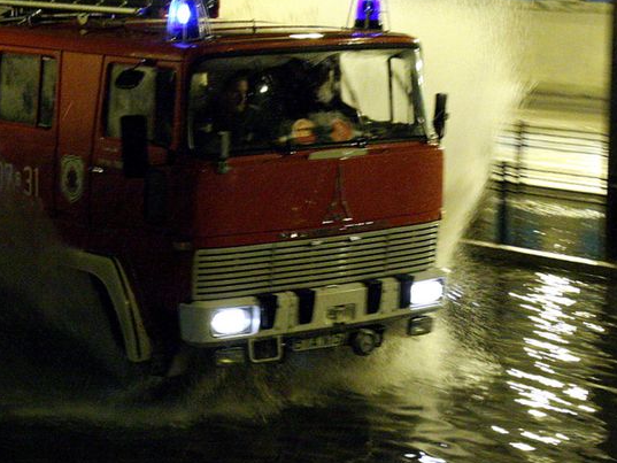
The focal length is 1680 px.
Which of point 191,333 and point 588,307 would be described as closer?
point 191,333

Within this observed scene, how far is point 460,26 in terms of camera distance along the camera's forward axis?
23.9 m

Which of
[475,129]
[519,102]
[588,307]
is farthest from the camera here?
[519,102]

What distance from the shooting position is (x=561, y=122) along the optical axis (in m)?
35.9

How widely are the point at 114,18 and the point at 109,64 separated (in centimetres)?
210

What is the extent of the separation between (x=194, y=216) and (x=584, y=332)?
17.8ft

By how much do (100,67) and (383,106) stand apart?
2.17 m

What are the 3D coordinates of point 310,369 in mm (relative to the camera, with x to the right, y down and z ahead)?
(19, 1109, 13485)

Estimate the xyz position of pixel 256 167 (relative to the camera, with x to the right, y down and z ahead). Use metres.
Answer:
(-0.37, -0.46, 11.97)

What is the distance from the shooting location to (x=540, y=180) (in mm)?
27012

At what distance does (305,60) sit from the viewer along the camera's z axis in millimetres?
12500

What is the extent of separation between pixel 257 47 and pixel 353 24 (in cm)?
177

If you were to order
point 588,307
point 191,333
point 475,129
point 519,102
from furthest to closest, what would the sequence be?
1. point 519,102
2. point 475,129
3. point 588,307
4. point 191,333

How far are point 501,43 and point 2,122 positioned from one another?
39.2 feet

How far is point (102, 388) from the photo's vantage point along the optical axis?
12.9 metres

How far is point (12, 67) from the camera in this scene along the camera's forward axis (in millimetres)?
13666

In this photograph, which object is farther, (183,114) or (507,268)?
(507,268)

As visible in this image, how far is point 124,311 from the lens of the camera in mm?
12094

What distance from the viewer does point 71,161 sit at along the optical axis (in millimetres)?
12911

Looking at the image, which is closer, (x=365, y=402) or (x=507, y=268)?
(x=365, y=402)

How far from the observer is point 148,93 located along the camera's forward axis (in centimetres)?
1226

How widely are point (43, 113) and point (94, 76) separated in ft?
2.39

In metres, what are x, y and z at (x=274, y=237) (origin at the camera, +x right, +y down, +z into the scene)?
(-0.25, 0.04, 12.09)
